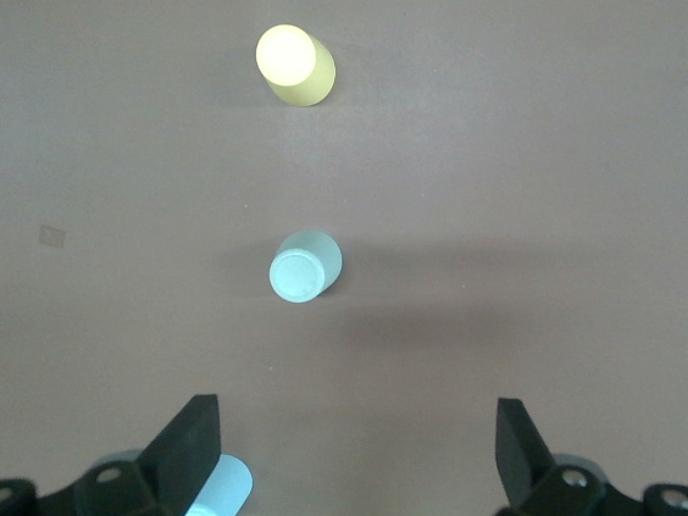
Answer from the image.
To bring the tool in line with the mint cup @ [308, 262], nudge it left.
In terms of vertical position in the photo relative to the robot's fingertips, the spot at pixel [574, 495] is further down.
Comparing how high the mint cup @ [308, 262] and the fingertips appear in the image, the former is higher.
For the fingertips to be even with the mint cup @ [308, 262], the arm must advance 12.3 in.
